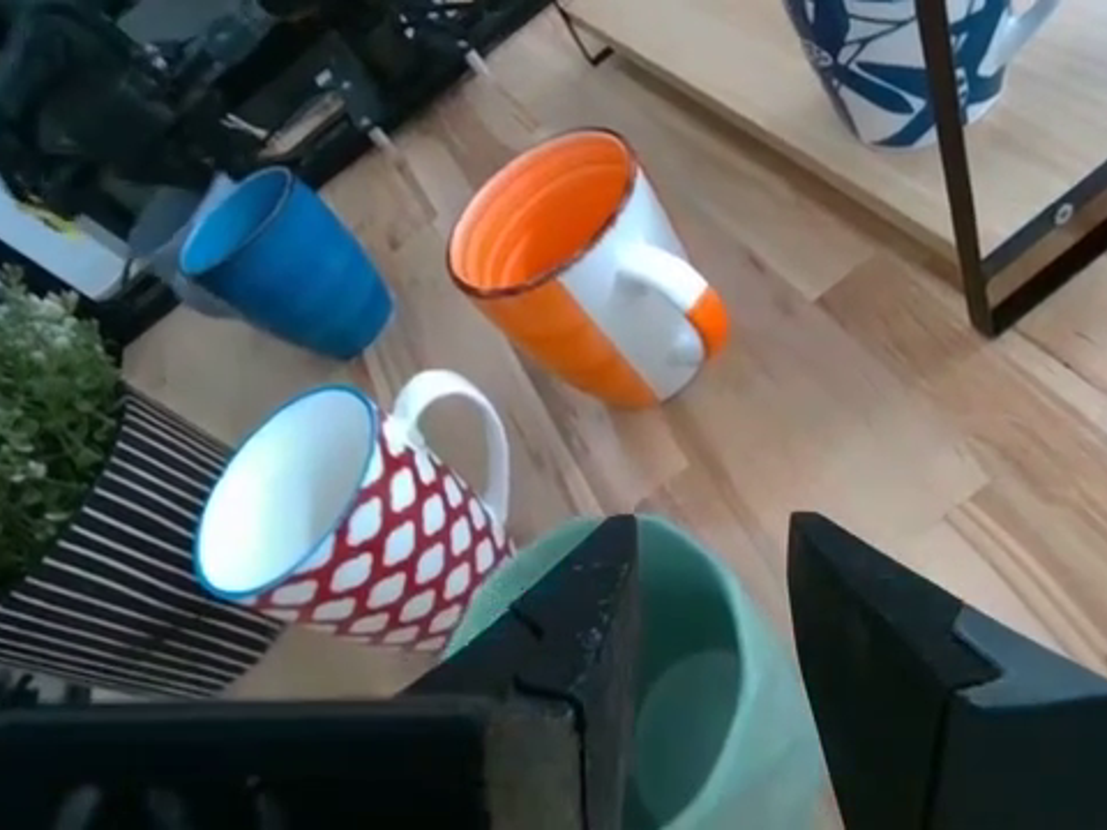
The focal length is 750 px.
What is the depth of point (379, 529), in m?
0.25
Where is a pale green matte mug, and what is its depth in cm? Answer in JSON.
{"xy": [704, 678], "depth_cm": 26.1}
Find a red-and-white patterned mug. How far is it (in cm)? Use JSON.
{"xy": [349, 540], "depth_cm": 24.3}
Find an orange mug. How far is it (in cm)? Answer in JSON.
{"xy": [570, 266], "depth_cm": 26.3}
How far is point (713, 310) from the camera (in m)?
0.27
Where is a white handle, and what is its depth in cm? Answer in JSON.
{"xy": [437, 383], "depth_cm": 27.7}
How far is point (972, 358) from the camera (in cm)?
29.1
